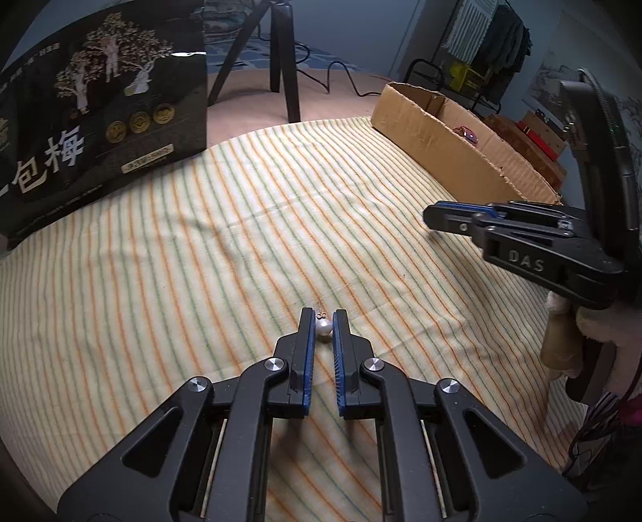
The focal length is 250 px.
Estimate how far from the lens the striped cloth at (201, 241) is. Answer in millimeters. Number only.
139

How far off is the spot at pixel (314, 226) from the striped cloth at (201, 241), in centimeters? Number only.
7.5

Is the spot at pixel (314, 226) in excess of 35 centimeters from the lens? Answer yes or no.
no

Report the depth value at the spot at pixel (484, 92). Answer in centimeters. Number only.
166.8

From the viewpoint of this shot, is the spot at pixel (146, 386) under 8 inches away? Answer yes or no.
yes

